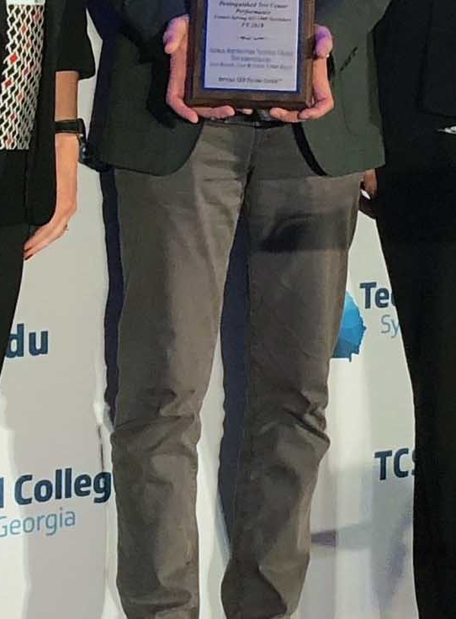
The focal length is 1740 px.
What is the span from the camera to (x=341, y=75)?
9.03 ft

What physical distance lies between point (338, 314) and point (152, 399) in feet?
1.13

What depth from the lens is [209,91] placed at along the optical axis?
2545 mm

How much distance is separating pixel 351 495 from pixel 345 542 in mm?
92

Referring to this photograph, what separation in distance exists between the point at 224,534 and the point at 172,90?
3.30 ft

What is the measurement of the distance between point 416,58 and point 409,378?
74 centimetres

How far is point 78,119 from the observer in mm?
2711

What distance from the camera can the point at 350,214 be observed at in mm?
2829

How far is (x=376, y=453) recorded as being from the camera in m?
3.41

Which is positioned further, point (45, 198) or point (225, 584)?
point (225, 584)

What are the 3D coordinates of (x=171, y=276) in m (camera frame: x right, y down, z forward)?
(-0.09, -0.05, 2.73)

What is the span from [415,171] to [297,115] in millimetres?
368

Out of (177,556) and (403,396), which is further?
(403,396)

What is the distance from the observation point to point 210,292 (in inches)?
109

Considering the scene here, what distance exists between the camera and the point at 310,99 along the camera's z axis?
8.39 feet

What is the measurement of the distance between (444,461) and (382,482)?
472mm

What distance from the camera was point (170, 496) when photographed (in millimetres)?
2803

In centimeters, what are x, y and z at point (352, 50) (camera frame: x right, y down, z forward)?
(20, -41, 271)

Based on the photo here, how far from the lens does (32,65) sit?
98.9 inches

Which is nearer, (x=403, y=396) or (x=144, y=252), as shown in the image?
(x=144, y=252)

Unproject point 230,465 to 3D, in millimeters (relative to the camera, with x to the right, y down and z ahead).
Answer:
(5, 288, 3247)
